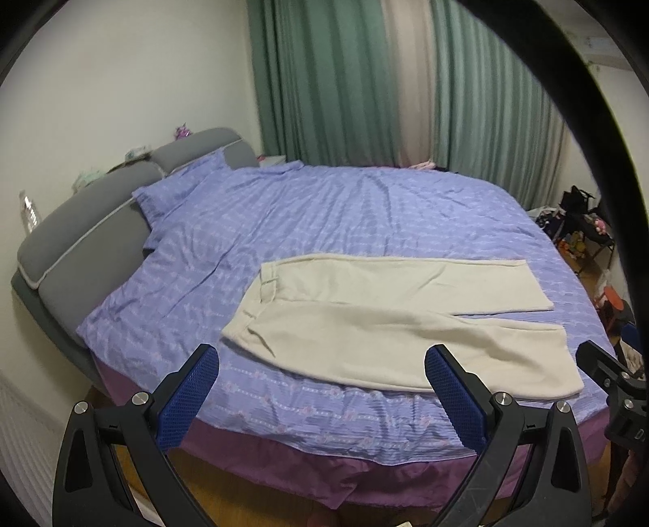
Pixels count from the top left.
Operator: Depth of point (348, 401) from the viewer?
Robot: About 436 millimeters
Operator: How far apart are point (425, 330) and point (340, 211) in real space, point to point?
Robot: About 636 millimeters
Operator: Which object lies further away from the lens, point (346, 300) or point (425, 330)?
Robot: Point (346, 300)
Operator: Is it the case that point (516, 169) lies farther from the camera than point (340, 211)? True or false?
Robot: True
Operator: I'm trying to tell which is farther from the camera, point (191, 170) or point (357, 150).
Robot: Point (357, 150)
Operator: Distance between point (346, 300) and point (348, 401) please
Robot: About 265 millimeters
